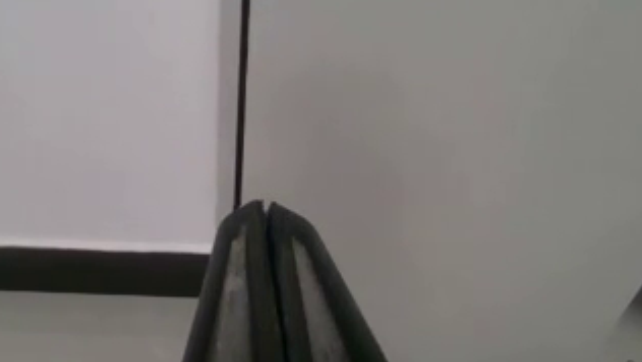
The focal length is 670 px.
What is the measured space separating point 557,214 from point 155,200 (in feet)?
1.30

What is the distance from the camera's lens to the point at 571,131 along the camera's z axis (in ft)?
1.00

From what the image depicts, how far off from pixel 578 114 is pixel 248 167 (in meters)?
0.14

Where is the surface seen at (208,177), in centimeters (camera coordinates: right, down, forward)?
(-10.7, -0.2, 61.8)

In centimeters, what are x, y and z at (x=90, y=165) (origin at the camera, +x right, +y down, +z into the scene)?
(-21.4, -1.5, 59.4)

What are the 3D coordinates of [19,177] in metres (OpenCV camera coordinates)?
(-0.284, -0.004, 0.594)

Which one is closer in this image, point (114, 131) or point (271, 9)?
point (271, 9)

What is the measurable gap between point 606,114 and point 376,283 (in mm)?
130

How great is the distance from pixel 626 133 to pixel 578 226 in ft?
0.18

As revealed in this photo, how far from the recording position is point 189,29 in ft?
1.72

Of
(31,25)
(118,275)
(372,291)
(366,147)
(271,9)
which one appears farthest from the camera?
(118,275)

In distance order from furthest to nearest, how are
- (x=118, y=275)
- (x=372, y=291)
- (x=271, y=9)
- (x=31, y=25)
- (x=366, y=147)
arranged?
(x=118, y=275) > (x=31, y=25) > (x=372, y=291) > (x=366, y=147) > (x=271, y=9)

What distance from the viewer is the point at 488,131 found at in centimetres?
29.8

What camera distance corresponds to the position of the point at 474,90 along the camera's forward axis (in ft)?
0.93

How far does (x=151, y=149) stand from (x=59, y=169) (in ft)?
0.30

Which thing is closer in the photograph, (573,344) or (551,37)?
(551,37)

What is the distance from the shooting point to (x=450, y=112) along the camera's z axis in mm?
289

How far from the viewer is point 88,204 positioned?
2.042ft

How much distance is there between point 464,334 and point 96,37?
35.3cm

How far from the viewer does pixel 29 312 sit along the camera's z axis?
65.7 centimetres

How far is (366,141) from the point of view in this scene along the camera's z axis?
0.29 metres

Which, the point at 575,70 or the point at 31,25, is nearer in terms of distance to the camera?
the point at 575,70

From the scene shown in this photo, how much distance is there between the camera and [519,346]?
406mm
